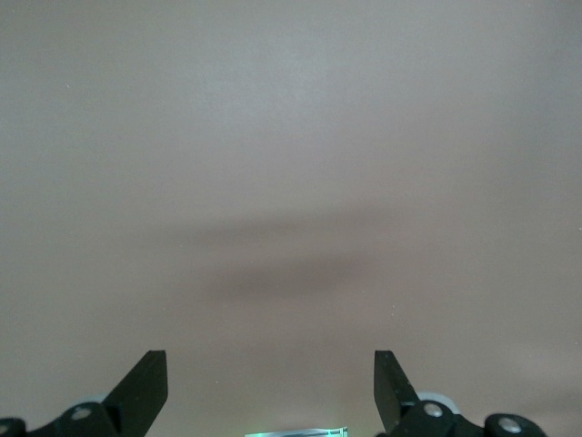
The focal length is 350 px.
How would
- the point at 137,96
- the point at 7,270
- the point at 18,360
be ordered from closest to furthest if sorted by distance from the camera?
1. the point at 137,96
2. the point at 7,270
3. the point at 18,360

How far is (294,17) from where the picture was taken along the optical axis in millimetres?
504

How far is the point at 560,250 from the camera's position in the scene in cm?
60.7

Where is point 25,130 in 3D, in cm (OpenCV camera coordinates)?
(-40.2, -13.8, 52.4)

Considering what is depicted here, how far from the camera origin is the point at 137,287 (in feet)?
1.932

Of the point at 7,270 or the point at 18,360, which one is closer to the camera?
the point at 7,270

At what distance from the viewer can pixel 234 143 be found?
541 mm

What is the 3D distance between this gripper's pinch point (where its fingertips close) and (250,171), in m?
0.417

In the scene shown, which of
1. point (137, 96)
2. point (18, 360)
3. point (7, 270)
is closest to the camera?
point (137, 96)

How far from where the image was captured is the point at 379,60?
52.3 centimetres

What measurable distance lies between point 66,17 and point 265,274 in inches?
18.67

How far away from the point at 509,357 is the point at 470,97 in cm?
47.6

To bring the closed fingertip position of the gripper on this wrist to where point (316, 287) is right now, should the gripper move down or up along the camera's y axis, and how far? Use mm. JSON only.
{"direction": "down", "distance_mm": 48}

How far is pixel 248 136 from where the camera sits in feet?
1.771

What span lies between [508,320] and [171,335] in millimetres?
604

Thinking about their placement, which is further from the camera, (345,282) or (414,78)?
(345,282)

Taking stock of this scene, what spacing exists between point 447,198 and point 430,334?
24.8 cm

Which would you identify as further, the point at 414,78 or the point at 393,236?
the point at 393,236

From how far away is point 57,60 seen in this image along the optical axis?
0.504 metres

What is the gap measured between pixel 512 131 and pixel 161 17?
22.00 inches

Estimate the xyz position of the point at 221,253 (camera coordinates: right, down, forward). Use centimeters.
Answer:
(-11.9, 5.1, 58.1)

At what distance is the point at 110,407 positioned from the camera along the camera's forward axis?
0.114m

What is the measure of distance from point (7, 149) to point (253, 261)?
0.410m

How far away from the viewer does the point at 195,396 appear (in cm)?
64.3

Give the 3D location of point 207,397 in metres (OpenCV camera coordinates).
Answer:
(-0.158, 0.321, 0.644)

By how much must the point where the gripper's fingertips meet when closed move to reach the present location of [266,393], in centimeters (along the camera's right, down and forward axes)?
(-3.9, 25.4, 48.3)

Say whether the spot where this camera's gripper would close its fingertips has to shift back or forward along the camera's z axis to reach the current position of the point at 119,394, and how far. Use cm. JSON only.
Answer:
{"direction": "back", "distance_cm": 4.7}
